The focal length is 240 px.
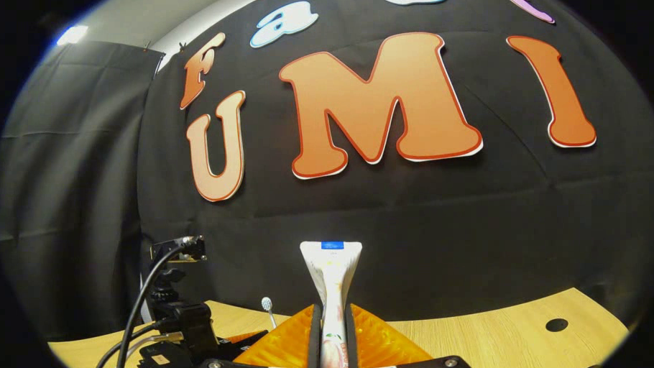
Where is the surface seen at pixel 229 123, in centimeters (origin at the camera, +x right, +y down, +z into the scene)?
(-25.5, -18.7, 55.0)

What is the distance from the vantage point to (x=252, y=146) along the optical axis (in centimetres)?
51.5

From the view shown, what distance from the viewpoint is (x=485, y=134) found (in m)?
0.307

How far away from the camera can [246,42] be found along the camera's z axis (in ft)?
1.806

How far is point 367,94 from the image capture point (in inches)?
15.43

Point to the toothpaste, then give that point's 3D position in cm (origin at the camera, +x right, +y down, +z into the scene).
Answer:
(331, 279), at (0.3, 7.2, 14.0)

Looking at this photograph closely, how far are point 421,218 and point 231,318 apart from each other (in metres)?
0.551

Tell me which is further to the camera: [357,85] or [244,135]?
[244,135]

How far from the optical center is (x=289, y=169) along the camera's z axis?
18.48 inches

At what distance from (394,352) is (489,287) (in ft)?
1.271

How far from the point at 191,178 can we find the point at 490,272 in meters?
0.819

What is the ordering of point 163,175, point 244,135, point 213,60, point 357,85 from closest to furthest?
point 357,85 → point 244,135 → point 213,60 → point 163,175

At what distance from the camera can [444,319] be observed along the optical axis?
0.345 metres

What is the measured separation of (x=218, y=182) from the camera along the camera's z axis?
0.573m

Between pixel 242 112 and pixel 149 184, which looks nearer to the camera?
pixel 242 112

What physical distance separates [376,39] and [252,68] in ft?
1.085

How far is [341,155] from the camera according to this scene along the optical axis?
42.0 centimetres

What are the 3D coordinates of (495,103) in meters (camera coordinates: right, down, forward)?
(0.284, -0.167, 0.292)
